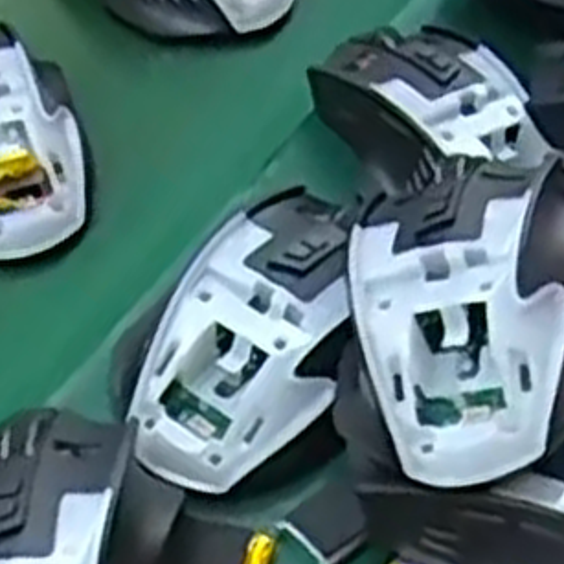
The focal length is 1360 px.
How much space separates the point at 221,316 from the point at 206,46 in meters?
0.187

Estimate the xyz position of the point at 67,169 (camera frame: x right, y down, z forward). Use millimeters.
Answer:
(-75, -39, 479)

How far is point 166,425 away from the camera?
1.312 feet

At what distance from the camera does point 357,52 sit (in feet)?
1.648

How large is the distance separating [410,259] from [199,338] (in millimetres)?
73

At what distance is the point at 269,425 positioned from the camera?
397 millimetres

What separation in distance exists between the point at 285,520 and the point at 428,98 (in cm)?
16.3

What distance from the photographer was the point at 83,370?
1.417ft

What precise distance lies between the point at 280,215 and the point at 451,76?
87 millimetres

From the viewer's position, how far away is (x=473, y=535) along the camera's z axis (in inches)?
14.00

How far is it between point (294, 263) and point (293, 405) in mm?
44

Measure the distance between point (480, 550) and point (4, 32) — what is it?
27.5 cm

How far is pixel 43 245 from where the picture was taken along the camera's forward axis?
1.548 feet

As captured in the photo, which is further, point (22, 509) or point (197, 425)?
point (197, 425)

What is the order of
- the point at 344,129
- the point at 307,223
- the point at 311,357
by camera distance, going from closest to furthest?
the point at 311,357
the point at 307,223
the point at 344,129

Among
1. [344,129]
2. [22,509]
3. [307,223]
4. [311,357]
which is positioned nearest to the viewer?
[22,509]

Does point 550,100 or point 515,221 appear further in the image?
point 550,100

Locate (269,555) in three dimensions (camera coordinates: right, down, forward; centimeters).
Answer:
(-0.3, 7.6, 38.2)

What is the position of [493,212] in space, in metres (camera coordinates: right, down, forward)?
(0.059, -0.019, 0.374)

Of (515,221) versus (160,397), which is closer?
(515,221)

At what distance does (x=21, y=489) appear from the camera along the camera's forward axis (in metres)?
0.351

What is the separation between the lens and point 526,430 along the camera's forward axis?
1.119 ft

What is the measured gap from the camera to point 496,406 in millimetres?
348
